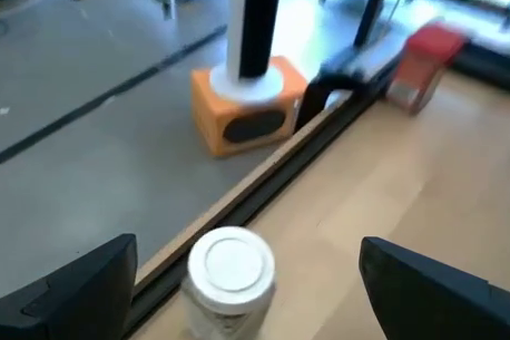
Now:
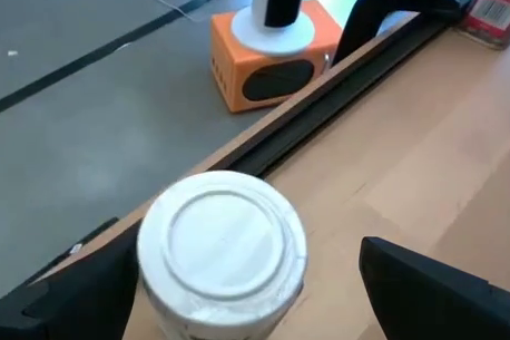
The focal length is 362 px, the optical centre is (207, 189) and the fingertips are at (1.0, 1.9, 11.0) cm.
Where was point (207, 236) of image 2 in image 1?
[223, 262]
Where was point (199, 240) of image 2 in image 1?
[220, 264]
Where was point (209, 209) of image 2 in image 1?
[223, 247]
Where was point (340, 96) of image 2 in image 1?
[300, 158]
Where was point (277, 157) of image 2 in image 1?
[257, 208]
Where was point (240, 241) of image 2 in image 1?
[240, 262]
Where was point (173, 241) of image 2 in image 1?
[206, 265]
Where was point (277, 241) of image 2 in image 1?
[260, 261]
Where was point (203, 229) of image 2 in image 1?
[221, 258]
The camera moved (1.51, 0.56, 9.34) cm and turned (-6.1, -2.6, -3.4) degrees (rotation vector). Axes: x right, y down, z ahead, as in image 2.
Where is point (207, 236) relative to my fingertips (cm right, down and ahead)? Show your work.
Match in image 1: (223, 262)
Lens distortion: small
Without the rotation = (223, 262) rotated by (6.1, 2.6, 3.4) degrees = (236, 224)
Shift in x = 236 - 207 = 29 px
Pixels from centre = 236 - 207 = 29 px
Depth = (focal length * move right - pixels from centre * move ahead) / shift = (362 * 1.51 - 29 * 9.34) / 29 = (546.62 - 270.86) / 29 = 275.76 / 29 = 9.5 cm
Right of the camera = (x - centre x) * depth / focal length = (207 - 207) * 9.5 / 362 = 0.0 cm
Down from the camera = (y - centre y) * depth / focal length = (236 - 189) * 9.5 / 362 = 1.2 cm
From the fingertips = (right, down, depth) - fingertips = (0.0, 1.2, 9.5) - (1.0, 1.9, 11.0) = (-1.0, -0.7, -1.5) cm
Is that point where the fingertips would close? maybe
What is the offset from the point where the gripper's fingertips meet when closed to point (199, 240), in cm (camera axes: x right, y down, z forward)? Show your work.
Match in image 1: (220, 264)
Lens distortion: small
Without the rotation = (220, 264) rotated by (6.1, 2.6, 3.4) degrees = (233, 226)
Shift in x = 233 - 199 = 34 px
Pixels from centre = 233 - 207 = 26 px
Depth = (focal length * move right - pixels from centre * move ahead) / shift = (362 * 1.51 - 26 * 9.34) / 34 = (546.62 - 242.84) / 34 = 303.78 / 34 = 8.9 cm
Right of the camera = (x - centre x) * depth / focal length = (199 - 207) * 8.9 / 362 = -0.2 cm
Down from the camera = (y - centre y) * depth / focal length = (240 - 189) * 8.9 / 362 = 1.3 cm
From the fingertips = (right, down, depth) - fingertips = (-0.2, 1.3, 8.9) - (1.0, 1.9, 11.0) = (-1.2, -0.6, -2.1) cm
Is that point where the fingertips would close? maybe
